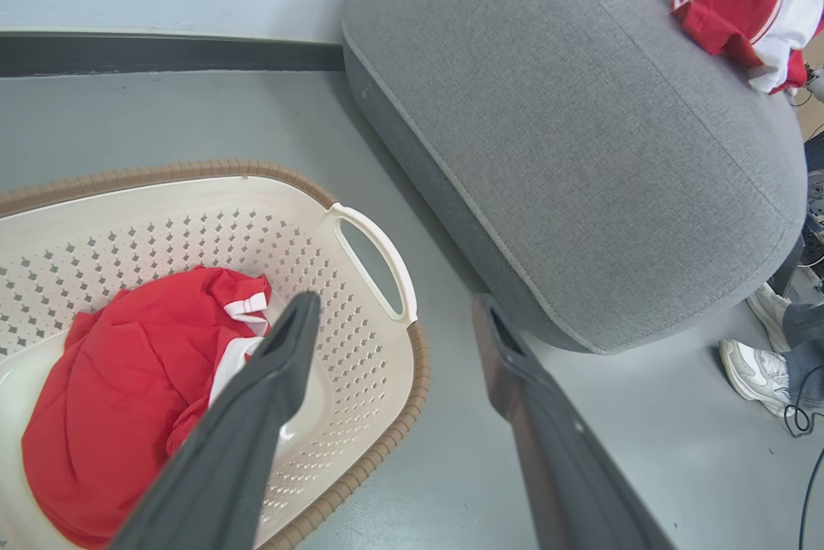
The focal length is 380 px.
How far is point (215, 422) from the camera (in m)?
0.070
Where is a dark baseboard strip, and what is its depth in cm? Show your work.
Pixel: (136, 54)
Opposite edges: (114, 34), (115, 72)
Apparent span = √((115 - 114)² + (72 - 34)²) = 38 px
True span ≈ 4.1 cm
Depth = focal length × true span / apparent span = 380 × 4.1 / 38 = 41.0 cm
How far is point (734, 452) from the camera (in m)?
0.674
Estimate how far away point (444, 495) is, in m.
0.404
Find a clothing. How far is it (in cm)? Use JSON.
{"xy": [143, 371], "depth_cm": 27.7}
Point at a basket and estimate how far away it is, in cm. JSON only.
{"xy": [20, 259], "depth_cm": 21.9}
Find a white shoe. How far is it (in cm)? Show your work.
Pixel: (756, 367)
Opposite edges: (720, 353), (789, 391)
Apparent span = √((789 - 720)² + (391 - 353)²) = 79 px
True span ≈ 16.4 cm
Depth = focal length × true span / apparent span = 380 × 16.4 / 79 = 78.9 cm
